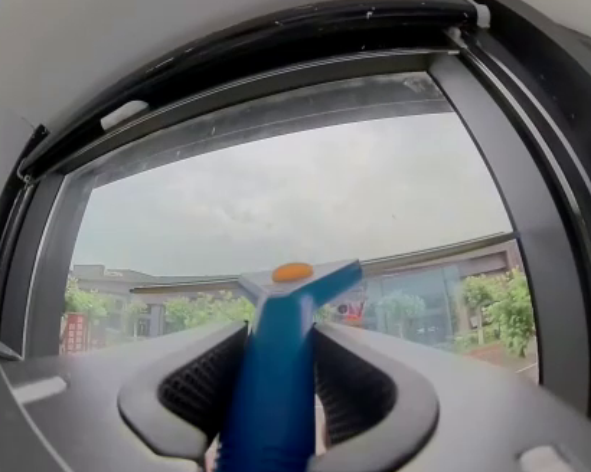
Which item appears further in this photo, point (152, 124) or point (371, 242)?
point (152, 124)

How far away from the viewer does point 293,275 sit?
0.124m

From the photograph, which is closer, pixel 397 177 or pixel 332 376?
pixel 332 376

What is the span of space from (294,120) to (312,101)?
0.036m

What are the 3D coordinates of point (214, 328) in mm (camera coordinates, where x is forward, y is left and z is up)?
(88, 35, -41)

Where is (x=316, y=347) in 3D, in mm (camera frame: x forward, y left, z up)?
(92, -9, -49)

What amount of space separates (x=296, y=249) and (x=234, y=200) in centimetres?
9.4

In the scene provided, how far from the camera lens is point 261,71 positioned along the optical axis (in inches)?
6.84

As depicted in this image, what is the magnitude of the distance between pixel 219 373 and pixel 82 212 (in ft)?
1.555

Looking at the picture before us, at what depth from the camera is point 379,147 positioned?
0.215 meters

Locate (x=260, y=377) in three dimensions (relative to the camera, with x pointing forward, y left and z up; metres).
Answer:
(0.076, 0.013, -0.055)

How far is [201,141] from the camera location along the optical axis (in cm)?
27.5

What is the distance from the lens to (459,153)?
190 mm

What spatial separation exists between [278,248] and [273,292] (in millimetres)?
114

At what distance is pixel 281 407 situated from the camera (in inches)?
2.67

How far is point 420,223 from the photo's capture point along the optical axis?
190 mm

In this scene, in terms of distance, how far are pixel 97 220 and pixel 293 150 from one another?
36.5cm

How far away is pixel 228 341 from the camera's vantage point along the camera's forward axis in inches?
3.21

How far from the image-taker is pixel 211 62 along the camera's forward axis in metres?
0.170

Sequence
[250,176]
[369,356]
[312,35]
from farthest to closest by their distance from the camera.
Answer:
[250,176], [312,35], [369,356]

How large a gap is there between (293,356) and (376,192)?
6.84 inches

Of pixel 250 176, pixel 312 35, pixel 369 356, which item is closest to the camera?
pixel 369 356
